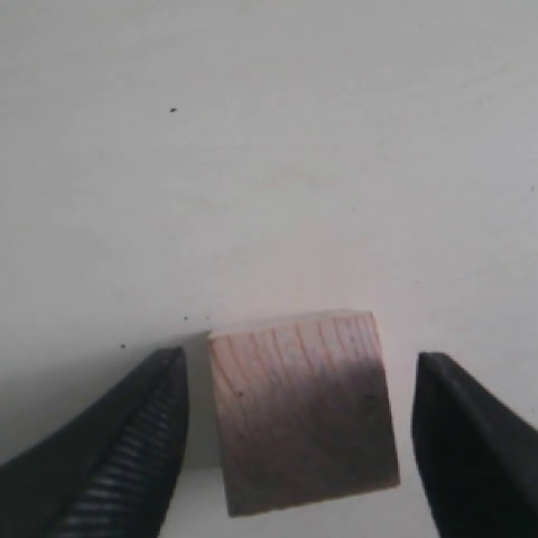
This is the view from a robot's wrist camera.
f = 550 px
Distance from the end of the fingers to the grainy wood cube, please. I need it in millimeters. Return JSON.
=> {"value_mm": 12}
